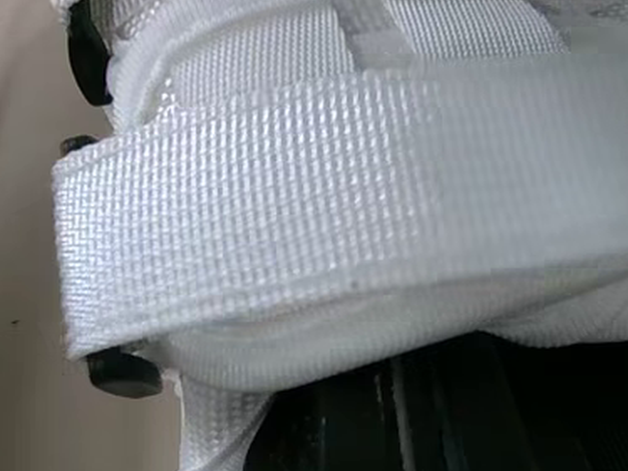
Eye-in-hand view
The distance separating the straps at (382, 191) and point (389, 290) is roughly 0.9 cm.
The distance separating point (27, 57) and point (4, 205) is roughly 6.7 cm.
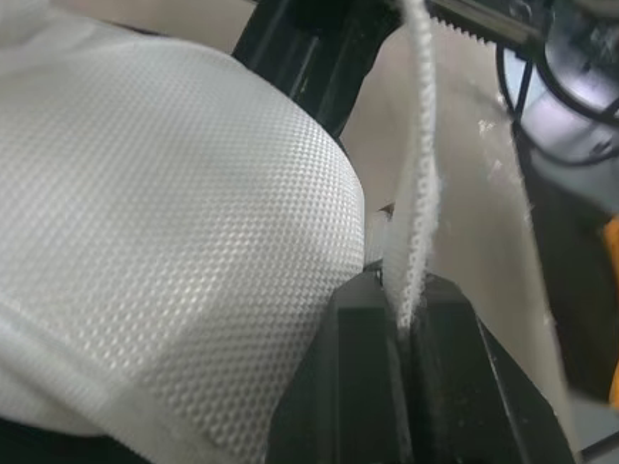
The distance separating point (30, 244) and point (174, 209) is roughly 2.1 cm.
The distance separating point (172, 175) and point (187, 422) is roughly 4.0 cm.
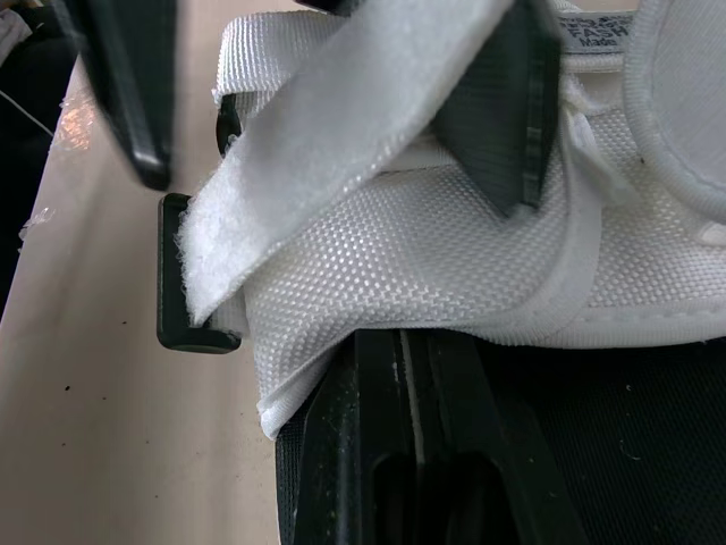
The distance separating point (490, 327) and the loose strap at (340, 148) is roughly 3.4 cm.
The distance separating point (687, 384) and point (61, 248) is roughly 21.3 cm.
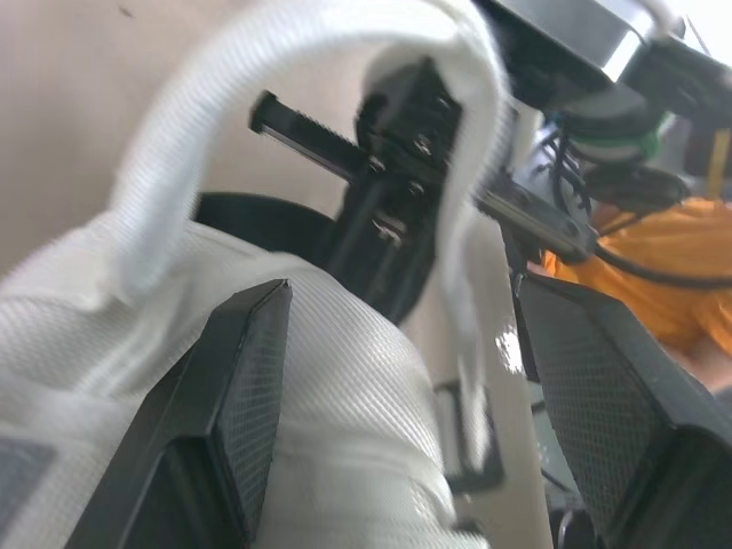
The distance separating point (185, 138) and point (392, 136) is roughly 6.6 cm.
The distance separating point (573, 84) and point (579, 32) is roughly 1.2 cm.
